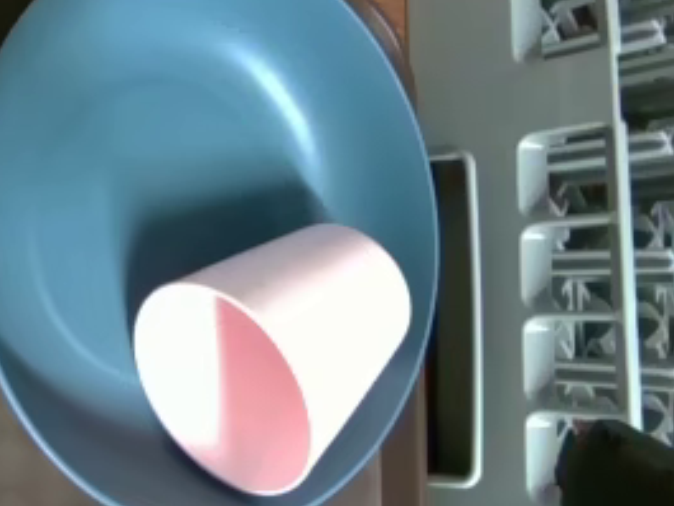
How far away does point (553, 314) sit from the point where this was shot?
Roughly 37.7 centimetres.
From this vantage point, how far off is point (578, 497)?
I'd estimate 10.1 centimetres.
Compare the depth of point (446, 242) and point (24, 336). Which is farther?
Point (446, 242) is further away.
